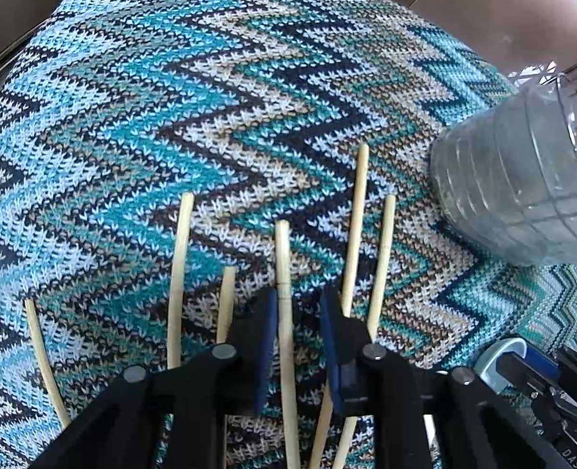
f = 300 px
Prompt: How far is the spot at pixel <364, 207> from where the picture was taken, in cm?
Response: I'd estimate 14.2 centimeters.

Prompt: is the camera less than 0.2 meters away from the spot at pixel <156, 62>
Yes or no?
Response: Yes

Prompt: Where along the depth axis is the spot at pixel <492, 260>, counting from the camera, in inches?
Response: Close to 6.7 inches.

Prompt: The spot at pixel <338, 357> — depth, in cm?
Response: I'd estimate 8.0 centimeters.

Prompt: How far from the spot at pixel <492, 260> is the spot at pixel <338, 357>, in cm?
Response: About 15.7 centimeters.

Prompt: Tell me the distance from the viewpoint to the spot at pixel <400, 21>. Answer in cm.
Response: Maybe 17.3 centimeters.

